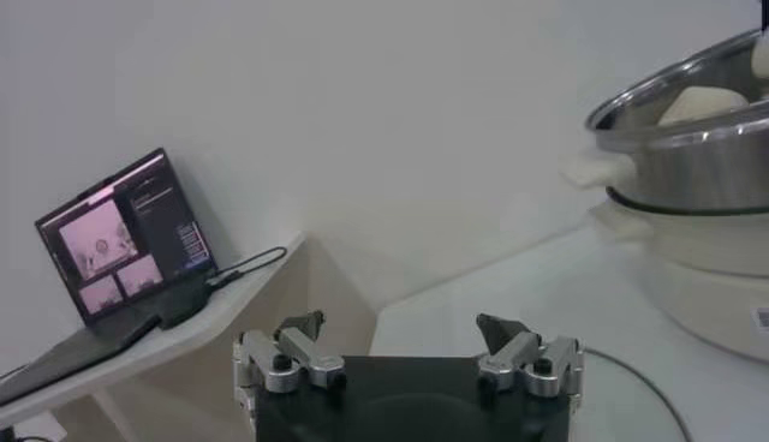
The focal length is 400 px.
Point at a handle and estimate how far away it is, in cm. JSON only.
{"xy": [596, 167], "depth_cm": 35.3}
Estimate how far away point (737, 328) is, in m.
0.324
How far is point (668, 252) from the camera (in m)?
0.351
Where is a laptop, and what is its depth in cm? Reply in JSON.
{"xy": [126, 246], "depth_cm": 78.3}
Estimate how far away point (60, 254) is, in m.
0.825
